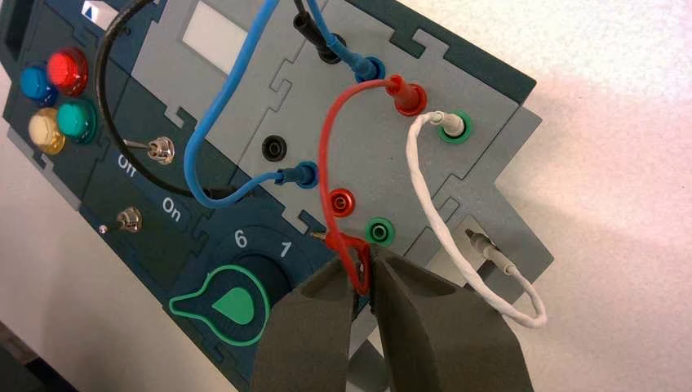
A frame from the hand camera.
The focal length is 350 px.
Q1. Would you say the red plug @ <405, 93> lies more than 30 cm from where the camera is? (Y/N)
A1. N.

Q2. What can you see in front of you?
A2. A panel with cables, sockets, coloured buttons, toggle switches and a knob, plus dark gripper fingers.

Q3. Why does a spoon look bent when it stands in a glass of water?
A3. Light changes direction as it passes between water and air, which is called refraction.

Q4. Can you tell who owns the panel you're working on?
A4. No, I can't tell who owns it from the photo.

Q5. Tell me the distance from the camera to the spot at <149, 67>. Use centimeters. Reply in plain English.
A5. Roughly 21.0 cm.

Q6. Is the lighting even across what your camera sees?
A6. No, the pale surface looks brighter on the right and dimmer towards the lower left.

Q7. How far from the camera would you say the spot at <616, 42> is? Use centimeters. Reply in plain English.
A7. Its depth is about 19.2 cm.

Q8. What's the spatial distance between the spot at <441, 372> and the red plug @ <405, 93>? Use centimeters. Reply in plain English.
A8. About 9.7 cm, straight-line.

